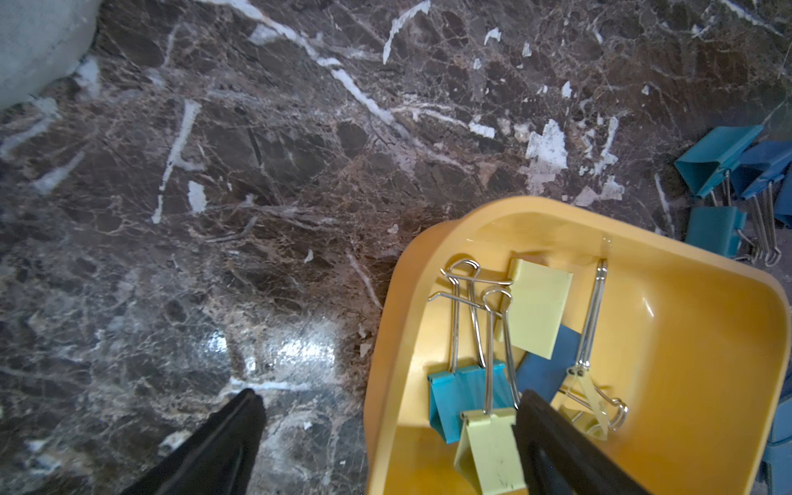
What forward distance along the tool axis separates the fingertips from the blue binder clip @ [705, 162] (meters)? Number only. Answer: 0.153
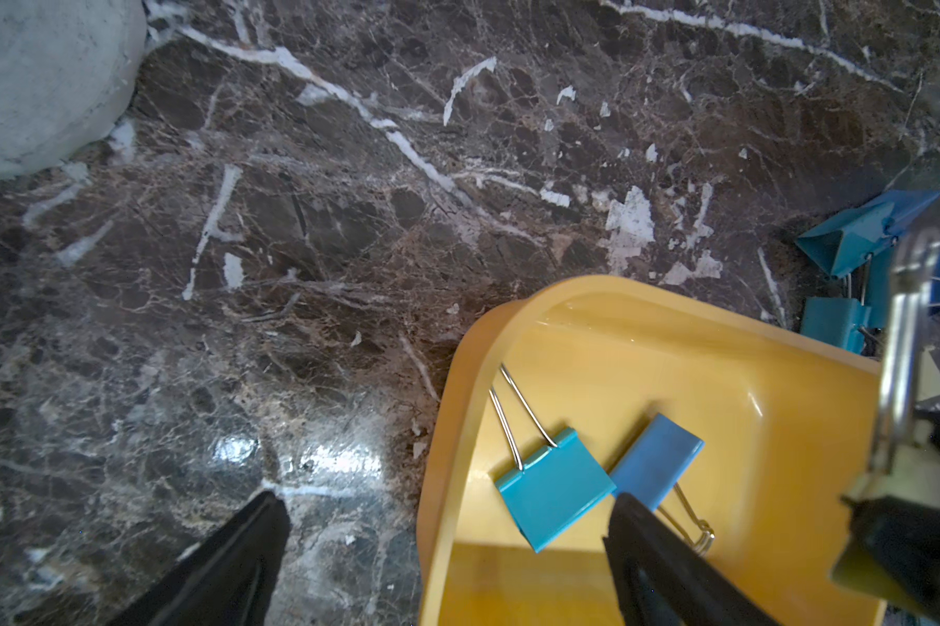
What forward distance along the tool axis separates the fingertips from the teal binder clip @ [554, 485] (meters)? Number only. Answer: 0.057
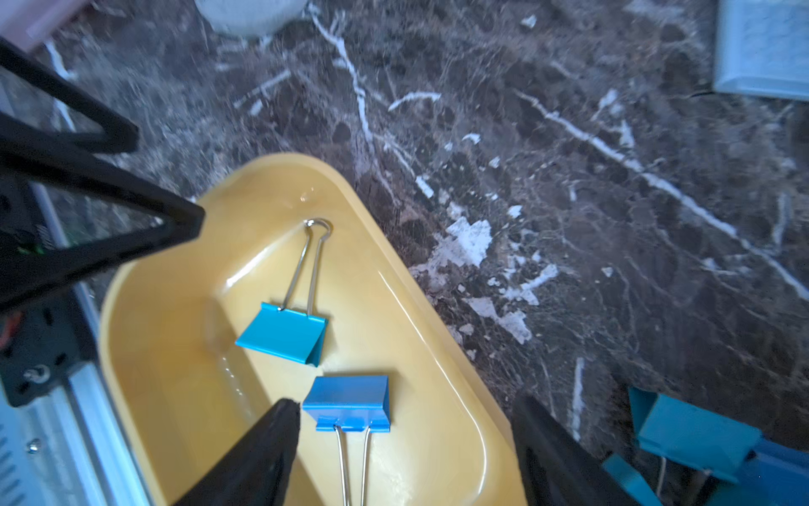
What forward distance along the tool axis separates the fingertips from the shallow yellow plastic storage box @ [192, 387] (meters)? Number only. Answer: 0.063
